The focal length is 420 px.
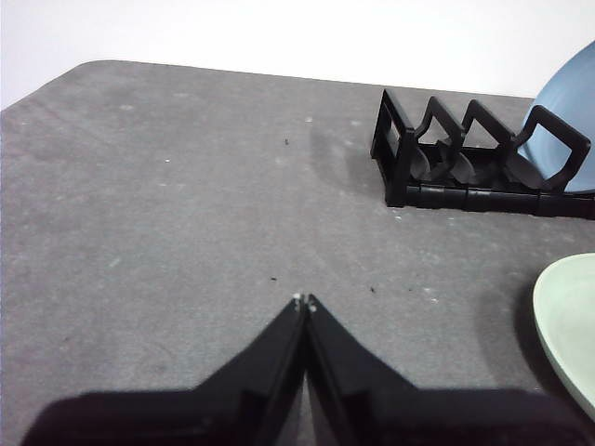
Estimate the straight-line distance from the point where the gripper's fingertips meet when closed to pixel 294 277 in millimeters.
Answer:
178

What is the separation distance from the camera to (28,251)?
12.00 inches

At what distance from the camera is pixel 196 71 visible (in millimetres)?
709

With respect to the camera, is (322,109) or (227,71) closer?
(322,109)

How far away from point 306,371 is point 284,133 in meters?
0.439

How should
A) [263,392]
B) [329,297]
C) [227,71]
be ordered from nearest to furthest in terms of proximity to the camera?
1. [263,392]
2. [329,297]
3. [227,71]

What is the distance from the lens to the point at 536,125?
0.470m

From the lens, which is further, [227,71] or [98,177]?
[227,71]

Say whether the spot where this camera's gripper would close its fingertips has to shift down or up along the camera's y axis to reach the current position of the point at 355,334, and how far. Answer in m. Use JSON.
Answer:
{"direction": "down", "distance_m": 0.044}

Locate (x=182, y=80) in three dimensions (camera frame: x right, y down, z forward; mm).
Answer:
(-191, -225, 663)

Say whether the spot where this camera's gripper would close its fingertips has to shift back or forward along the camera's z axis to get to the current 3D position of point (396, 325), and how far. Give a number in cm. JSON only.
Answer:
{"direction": "forward", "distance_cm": 14.8}

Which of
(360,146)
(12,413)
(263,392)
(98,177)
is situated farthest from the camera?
(360,146)

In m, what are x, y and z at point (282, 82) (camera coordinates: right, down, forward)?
(-0.037, -0.236, 0.704)

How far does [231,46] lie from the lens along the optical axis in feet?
2.348

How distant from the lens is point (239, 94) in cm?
63.3

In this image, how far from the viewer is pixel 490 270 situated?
339mm

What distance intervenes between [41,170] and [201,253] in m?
0.199

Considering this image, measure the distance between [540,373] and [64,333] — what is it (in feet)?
0.943

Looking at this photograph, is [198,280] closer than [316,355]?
No

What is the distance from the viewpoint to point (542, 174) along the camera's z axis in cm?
45.2

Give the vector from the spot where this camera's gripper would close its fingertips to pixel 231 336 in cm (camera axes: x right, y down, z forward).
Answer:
(-4.5, 4.3, 12.7)

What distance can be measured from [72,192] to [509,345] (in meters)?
0.365

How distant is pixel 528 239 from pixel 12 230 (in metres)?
0.428

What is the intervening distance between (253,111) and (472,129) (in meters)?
0.309

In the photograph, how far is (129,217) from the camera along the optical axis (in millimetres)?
349

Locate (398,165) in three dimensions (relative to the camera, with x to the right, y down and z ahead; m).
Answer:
(0.086, -0.053, 0.388)

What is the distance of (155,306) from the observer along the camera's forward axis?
27.3 centimetres
